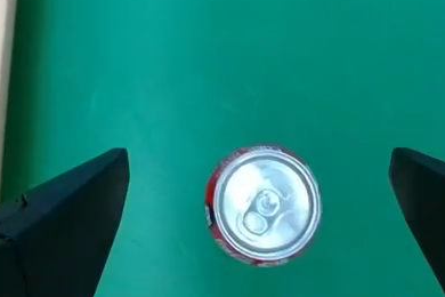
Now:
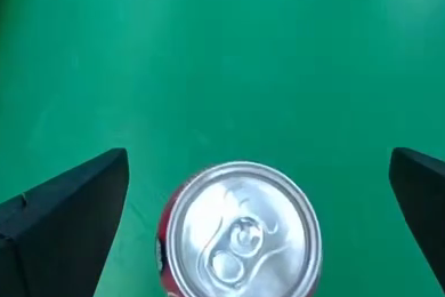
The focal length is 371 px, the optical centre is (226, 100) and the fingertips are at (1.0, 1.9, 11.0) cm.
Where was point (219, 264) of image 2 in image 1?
[250, 221]
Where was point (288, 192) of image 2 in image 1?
[298, 171]
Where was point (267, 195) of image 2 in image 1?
[283, 173]
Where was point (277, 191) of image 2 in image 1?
[290, 170]
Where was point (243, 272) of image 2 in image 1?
[267, 226]
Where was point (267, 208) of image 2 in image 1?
[283, 182]
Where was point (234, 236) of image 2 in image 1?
[260, 202]
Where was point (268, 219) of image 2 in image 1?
[283, 190]
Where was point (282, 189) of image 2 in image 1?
[294, 168]
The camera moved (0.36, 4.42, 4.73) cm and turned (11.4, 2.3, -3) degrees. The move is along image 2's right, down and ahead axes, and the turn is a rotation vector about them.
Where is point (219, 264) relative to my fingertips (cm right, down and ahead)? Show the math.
In image 1: (250, 221)
Lens distortion: small
Without the rotation = (250, 221) rotated by (-11.4, -2.3, 3) degrees = (228, 310)
Shift in y = 310 - 264 = 46 px
Pixels from centre = 310 - 100 = 210 px
Depth = (focal length * move down - pixels from centre * move ahead) / shift = (371 * 4.42 - 210 * 4.73) / 46 = (1639.82 - 993.3) / 46 = 646.52 / 46 = 14.1 cm
Right of the camera = (x - centre x) * depth / focal length = (219 - 226) * 14.1 / 371 = -0.3 cm
Down from the camera = (y - centre y) * depth / focal length = (264 - 100) * 14.1 / 371 = 6.2 cm
From the fingertips = (right, down, depth) - fingertips = (-0.3, 6.2, 14.1) - (1.0, 1.9, 11.0) = (-1.3, 4.3, 3.1) cm
Would closing now pinch that exact spot? no
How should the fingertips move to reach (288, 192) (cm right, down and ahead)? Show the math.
In image 1: (298, 171)
Lens distortion: small
Without the rotation = (298, 171) rotated by (-11.4, -2.3, 3) degrees = (281, 254)
Shift in y = 254 - 192 = 62 px
Pixels from centre = 254 - 100 = 154 px
Depth = (focal length * move down - pixels from centre * move ahead) / shift = (371 * 4.42 - 154 * 4.73) / 62 = (1639.82 - 728.42) / 62 = 911.4 / 62 = 14.7 cm
Right of the camera = (x - centre x) * depth / focal length = (288 - 226) * 14.7 / 371 = 2.5 cm
Down from the camera = (y - centre y) * depth / focal length = (192 - 100) * 14.7 / 371 = 3.6 cm
From the fingertips = (right, down, depth) - fingertips = (2.5, 3.6, 14.7) - (1.0, 1.9, 11.0) = (1.5, 1.7, 3.7) cm
Would closing now pinch that exact spot? no
